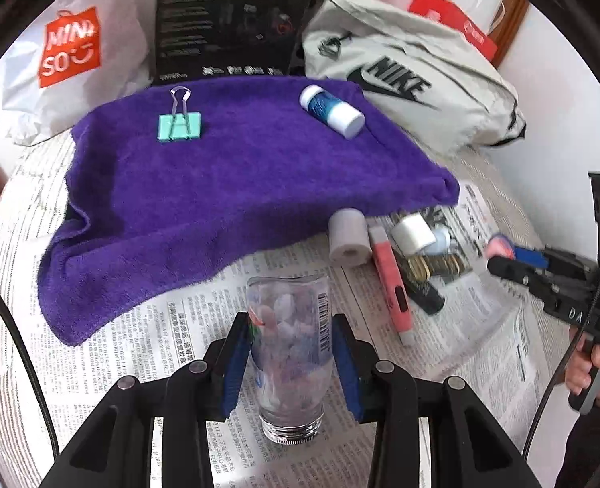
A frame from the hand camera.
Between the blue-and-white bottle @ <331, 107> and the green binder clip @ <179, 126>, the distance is 6.4 inches.
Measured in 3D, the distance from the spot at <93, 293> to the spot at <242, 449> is 4.8 inches.
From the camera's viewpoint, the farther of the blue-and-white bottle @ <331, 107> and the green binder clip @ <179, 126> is the blue-and-white bottle.
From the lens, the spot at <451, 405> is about 2.0 inches away.
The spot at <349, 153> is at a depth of 9.8 inches.
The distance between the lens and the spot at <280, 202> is 5.8 inches.
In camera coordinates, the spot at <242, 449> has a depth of 3.8 inches.
